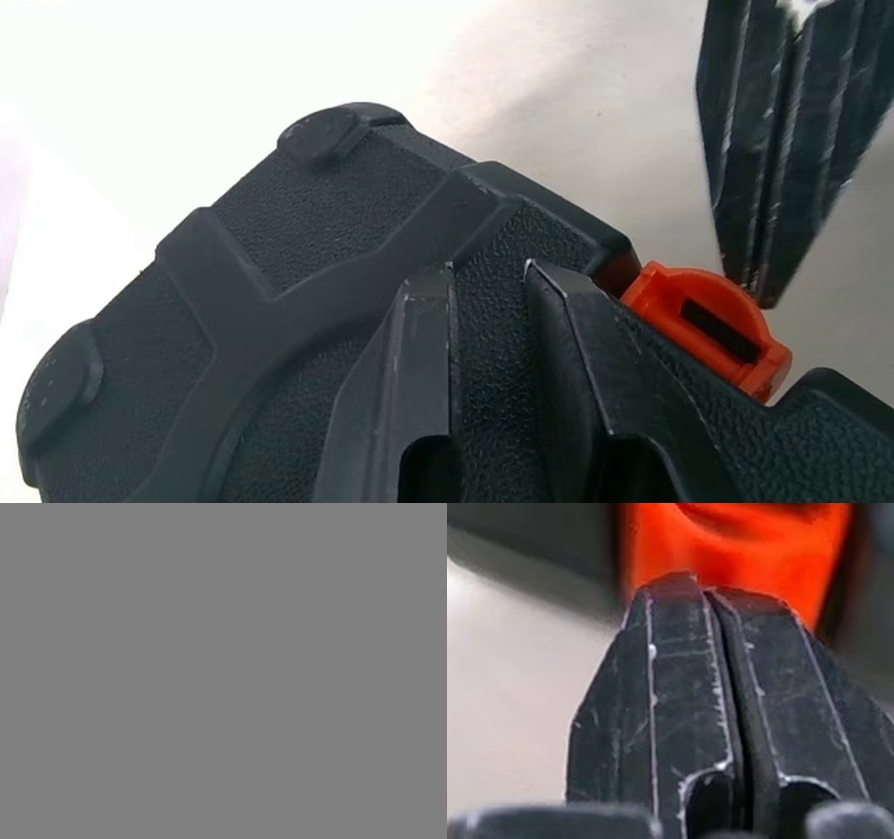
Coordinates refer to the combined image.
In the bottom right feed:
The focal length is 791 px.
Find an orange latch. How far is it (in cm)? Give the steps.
Position in the image: (734, 524)
Opposite edges: (621, 508), (837, 562)
Size in pixels = sqrt((837 - 621)^2 + (562 - 508)^2) = 223 px
Real size ≈ 3.0 cm
Distance from the camera = focal length * real size / size in pixels = 791 * 3.0 / 223 = 10.6 cm
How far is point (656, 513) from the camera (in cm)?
10.0
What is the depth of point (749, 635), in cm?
8.1
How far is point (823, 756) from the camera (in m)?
0.064
